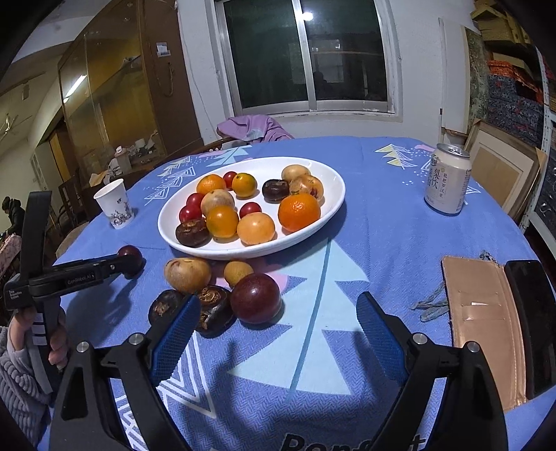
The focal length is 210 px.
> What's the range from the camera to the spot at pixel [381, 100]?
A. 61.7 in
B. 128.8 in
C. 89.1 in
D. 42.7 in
D
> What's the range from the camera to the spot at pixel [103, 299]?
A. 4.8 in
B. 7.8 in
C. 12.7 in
B
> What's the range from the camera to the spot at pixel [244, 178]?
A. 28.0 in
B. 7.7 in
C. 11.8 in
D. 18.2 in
C
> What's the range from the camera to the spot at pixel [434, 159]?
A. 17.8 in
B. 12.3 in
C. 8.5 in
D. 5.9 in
C
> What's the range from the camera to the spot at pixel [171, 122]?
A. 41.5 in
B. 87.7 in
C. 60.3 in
A
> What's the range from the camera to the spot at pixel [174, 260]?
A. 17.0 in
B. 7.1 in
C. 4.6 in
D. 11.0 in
B
